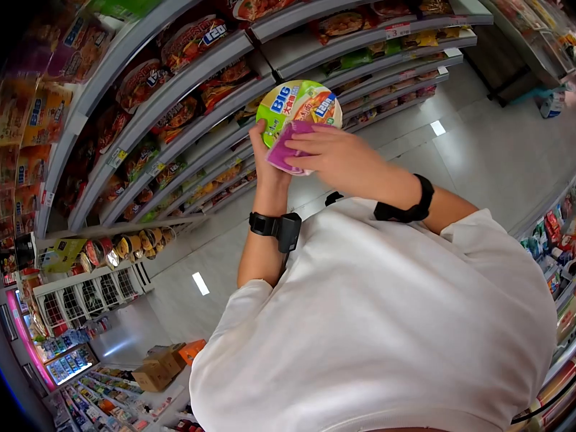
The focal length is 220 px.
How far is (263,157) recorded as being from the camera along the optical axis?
0.359m

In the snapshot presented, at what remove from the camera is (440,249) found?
21.2cm

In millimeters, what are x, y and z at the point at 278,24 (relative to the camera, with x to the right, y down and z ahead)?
(-28, -357, 297)

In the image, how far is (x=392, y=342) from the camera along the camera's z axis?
150mm

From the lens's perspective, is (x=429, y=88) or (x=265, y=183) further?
(x=429, y=88)

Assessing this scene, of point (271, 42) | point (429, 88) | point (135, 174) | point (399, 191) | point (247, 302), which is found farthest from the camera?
point (429, 88)

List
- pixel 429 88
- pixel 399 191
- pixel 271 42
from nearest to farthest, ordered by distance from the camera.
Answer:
pixel 399 191 < pixel 271 42 < pixel 429 88

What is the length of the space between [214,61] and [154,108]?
162 millimetres

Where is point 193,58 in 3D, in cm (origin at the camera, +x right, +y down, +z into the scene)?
(-18.2, -29.1, 30.6)

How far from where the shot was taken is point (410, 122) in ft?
3.831

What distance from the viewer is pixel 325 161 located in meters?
0.294

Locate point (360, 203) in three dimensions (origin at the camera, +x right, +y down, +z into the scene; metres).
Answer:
(0.139, -0.025, 0.412)

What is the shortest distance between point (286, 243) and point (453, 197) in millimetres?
304

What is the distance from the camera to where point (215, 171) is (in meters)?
0.904

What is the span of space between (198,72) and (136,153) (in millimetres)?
342

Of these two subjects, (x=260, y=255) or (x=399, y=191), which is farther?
(x=260, y=255)

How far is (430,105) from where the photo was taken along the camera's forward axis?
110.0 cm

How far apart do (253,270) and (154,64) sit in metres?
0.452

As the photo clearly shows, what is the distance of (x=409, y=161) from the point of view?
1.229m

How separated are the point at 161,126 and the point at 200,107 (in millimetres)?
114

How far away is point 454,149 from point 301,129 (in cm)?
135.3

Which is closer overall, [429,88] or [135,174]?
[135,174]

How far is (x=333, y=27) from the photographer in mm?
377
